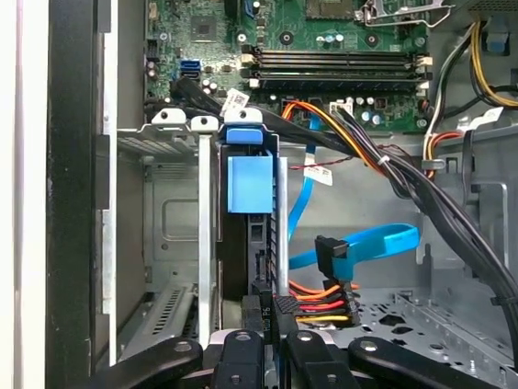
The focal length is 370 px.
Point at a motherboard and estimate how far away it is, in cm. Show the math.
Pixel: (261, 21)
Endpoints: (146, 40), (426, 40)
Size in the image = 426 − 146 = 280 px
Real size ≈ 24.2 cm
Distance = focal length × real size / size in the image = 370 × 24.2 / 280 = 32.0 cm
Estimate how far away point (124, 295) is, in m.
0.235
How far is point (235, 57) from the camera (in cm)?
31.1
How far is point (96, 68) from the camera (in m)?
0.154
